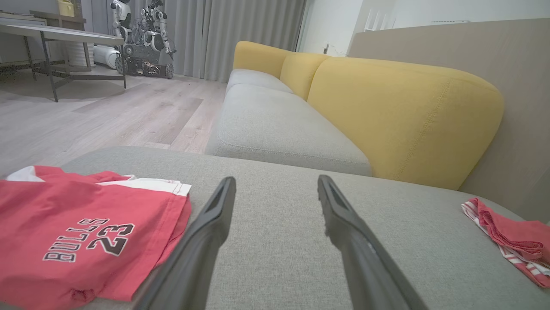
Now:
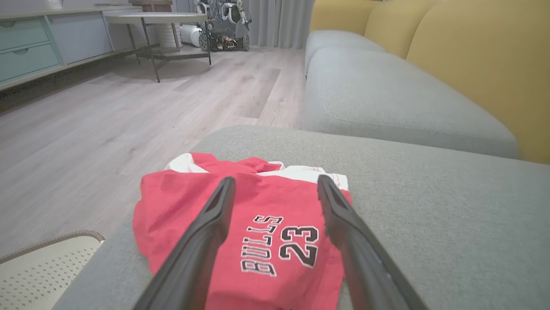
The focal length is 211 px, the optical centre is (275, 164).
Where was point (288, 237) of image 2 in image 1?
[103, 233]
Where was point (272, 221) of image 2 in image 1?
[97, 222]
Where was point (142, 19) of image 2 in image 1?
[41, 33]
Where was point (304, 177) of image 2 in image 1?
[145, 186]
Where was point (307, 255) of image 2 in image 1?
[112, 245]
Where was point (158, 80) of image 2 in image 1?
[56, 99]
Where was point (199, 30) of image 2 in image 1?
[116, 52]
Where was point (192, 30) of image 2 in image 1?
[108, 51]
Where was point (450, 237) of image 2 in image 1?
[267, 229]
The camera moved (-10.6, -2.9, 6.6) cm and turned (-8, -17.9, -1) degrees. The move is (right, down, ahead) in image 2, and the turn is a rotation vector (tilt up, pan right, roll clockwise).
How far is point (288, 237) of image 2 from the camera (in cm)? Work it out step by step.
In image 1: (103, 233)
Lens distortion: small
Without the rotation = (103, 233) rotated by (8, 17.9, 1) degrees = (195, 191)
Parallax in x = 195 - 288 = -93 px
Pixels from centre = 195 - 275 = -80 px
Depth = (focal length * move right - pixels from centre * move ahead) / parallax = (211 * (-10.6) - (-80) * 6.6) / (-93) = (-2236.6 - (-528)) / (-93) = -1708.6 / (-93) = 18.4 cm
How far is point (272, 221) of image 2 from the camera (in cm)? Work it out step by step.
In image 1: (97, 222)
Lens distortion: too large to triangulate
Estimated depth: about 19.3 cm
